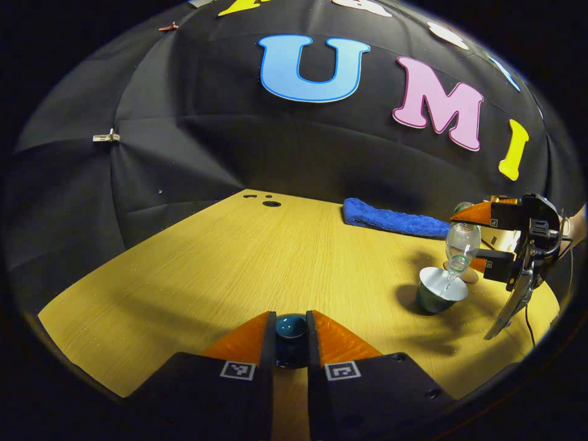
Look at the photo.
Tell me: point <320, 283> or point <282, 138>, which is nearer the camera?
point <320, 283>
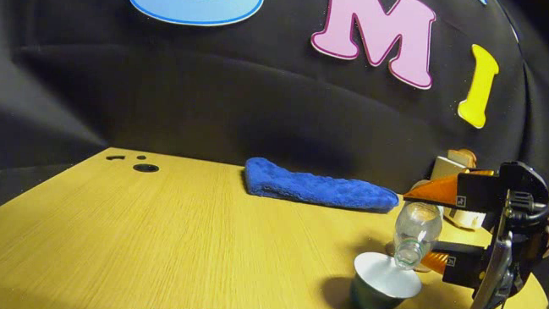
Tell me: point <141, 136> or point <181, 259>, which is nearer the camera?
point <181, 259>
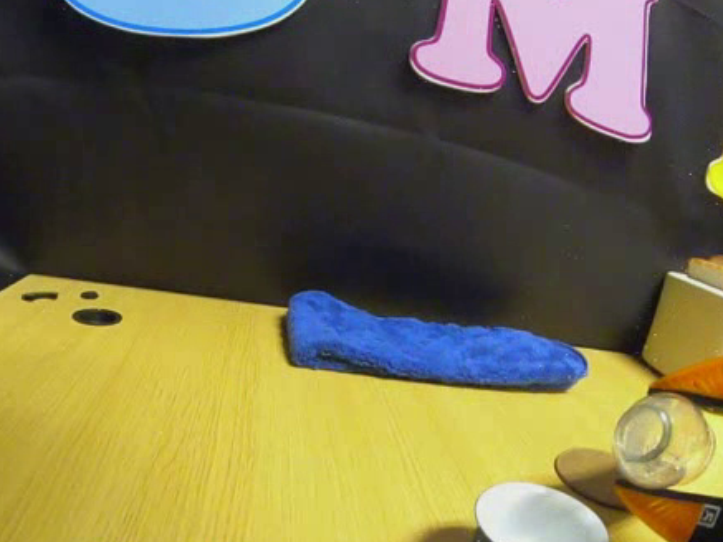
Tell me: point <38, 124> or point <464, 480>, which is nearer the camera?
point <464, 480>
